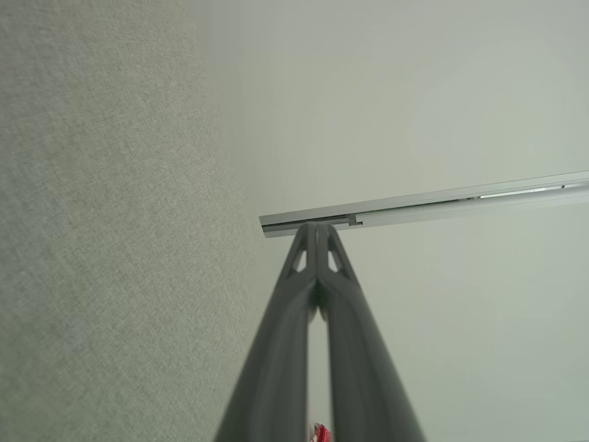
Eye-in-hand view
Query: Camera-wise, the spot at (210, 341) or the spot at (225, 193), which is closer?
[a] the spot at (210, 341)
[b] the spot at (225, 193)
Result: a
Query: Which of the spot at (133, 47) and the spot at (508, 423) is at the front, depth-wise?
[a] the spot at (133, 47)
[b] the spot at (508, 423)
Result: a
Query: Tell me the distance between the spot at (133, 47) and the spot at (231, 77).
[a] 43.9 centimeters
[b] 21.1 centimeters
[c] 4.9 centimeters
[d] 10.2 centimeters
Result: a
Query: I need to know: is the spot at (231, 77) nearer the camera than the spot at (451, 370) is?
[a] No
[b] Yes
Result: b
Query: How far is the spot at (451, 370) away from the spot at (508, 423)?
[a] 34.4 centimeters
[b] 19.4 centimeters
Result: a
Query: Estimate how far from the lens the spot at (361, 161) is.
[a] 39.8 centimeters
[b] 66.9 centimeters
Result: b
